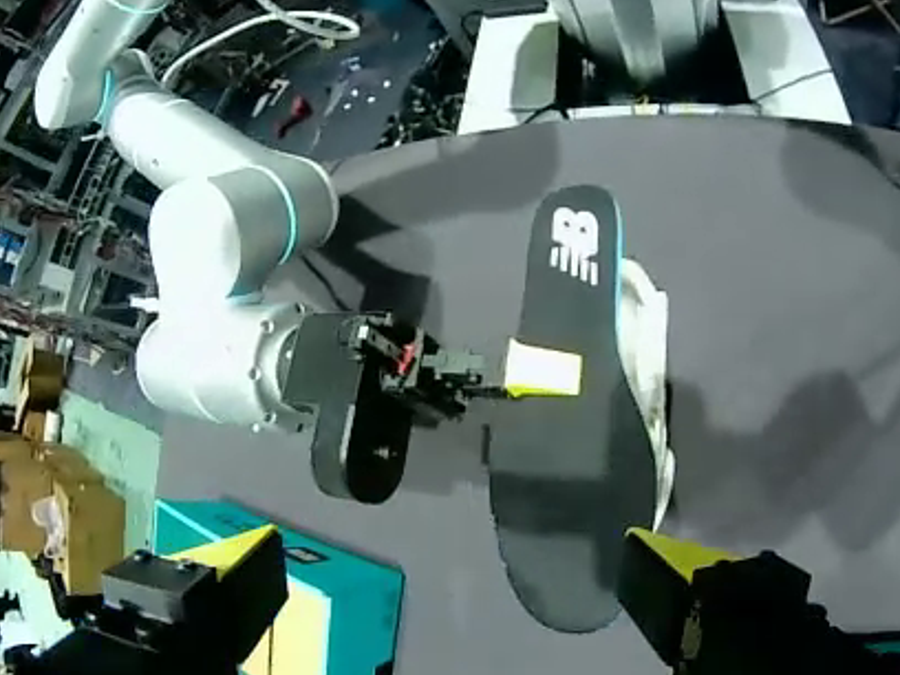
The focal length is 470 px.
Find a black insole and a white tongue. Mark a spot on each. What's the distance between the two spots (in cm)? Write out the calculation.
Black insole: at (570, 457), depth ≈ 23.2 cm
White tongue: at (638, 303), depth ≈ 40.4 cm
Gap in the image plane ≈ 14.6 cm
Depth gap = 40.4 - 23.2 = 17.2 cm
Distance = √(gap in the image plane² + depth gap²) = √(14.6² + 17.2²) = 22.6 cm
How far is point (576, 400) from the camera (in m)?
0.241
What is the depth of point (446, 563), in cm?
51.4
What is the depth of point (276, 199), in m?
0.343
